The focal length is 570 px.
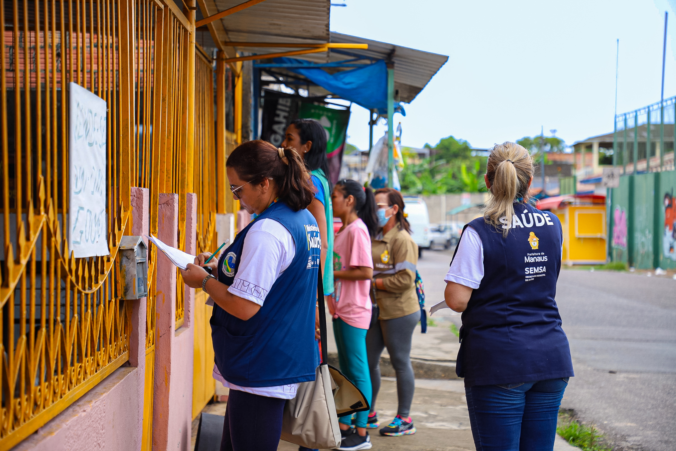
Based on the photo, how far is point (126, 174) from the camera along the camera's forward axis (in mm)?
2457

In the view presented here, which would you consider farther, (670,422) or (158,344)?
(670,422)

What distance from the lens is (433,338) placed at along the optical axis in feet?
25.9

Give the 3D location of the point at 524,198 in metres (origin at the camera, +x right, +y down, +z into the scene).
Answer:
(0.82, -0.12, 2.48)

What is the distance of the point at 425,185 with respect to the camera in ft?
139

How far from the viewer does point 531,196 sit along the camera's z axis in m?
2.61

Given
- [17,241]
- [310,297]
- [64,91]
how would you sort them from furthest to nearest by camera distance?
1. [310,297]
2. [64,91]
3. [17,241]

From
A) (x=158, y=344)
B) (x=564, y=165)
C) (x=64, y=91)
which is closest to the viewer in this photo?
(x=64, y=91)

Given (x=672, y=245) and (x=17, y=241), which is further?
(x=672, y=245)

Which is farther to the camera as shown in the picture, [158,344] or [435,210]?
[435,210]

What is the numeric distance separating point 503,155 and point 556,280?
1.92ft

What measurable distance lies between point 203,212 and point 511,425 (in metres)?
2.69

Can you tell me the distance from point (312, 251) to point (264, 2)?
246 cm

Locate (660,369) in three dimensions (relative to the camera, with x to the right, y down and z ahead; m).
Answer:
(3.67, 1.64, 6.46)

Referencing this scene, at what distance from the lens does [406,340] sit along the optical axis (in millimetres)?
4203

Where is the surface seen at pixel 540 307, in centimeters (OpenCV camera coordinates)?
(83, 34, 234)

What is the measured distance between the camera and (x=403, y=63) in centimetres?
703

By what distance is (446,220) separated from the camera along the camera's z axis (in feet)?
132

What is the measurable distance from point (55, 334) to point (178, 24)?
2.08 meters

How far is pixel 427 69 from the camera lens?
7156 mm

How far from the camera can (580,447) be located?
412 centimetres

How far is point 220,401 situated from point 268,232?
128 inches

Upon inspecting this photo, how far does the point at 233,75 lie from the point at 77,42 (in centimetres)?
374
